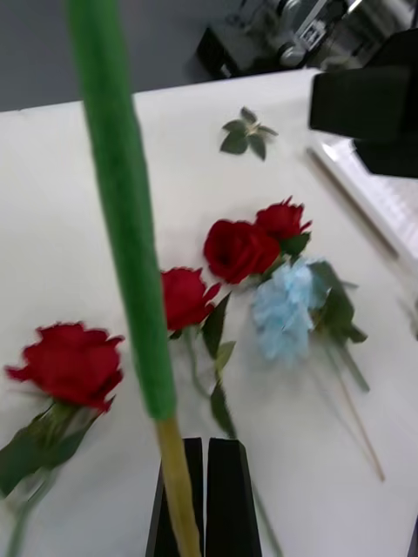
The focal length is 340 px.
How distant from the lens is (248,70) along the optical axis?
2.011m

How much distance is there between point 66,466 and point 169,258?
0.246m

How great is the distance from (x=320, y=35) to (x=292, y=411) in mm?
1866

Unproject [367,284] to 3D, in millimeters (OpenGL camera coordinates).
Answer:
(294, -10, -624)

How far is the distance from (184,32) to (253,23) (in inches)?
18.49

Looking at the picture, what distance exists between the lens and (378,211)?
0.682 m

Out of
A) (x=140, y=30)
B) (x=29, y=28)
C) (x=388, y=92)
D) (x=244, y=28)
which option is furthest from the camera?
(x=244, y=28)

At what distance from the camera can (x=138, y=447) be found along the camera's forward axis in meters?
0.322

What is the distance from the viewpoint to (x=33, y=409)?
295 millimetres

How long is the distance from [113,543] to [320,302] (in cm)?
33.8

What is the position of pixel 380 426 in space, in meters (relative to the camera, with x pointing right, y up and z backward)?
(0.250, -0.212, -0.487)

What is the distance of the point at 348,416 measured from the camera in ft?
1.525

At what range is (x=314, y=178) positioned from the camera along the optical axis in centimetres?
69.1

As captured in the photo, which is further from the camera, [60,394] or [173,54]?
[173,54]

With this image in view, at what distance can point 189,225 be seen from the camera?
473 mm

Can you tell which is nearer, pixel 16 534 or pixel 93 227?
pixel 16 534

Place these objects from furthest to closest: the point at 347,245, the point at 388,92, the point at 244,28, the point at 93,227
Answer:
the point at 244,28 → the point at 347,245 → the point at 93,227 → the point at 388,92

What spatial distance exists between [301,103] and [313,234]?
40.2cm

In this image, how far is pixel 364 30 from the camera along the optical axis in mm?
2829

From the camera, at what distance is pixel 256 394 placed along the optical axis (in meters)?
0.409

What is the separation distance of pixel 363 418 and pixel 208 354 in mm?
255

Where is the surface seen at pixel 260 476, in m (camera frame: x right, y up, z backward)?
(0.058, -0.215, -0.368)

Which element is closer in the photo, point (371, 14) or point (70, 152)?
point (70, 152)
